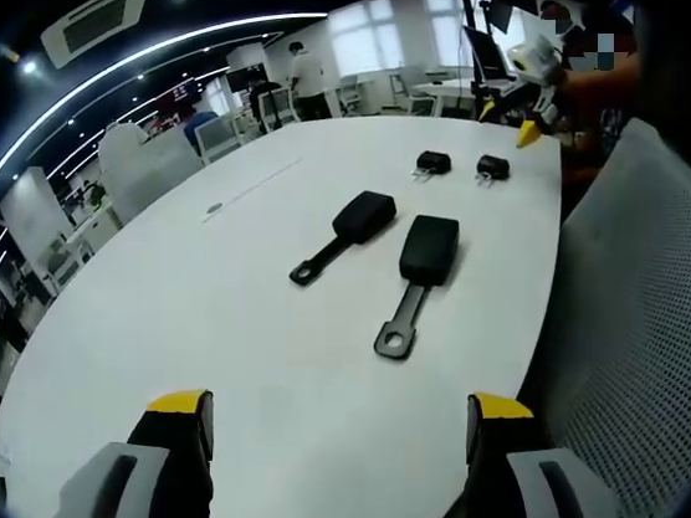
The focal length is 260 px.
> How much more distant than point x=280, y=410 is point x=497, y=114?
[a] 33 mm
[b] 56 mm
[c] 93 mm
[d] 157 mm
d
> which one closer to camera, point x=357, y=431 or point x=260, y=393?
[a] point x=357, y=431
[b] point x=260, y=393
a
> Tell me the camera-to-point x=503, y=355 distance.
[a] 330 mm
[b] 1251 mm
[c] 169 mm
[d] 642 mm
c
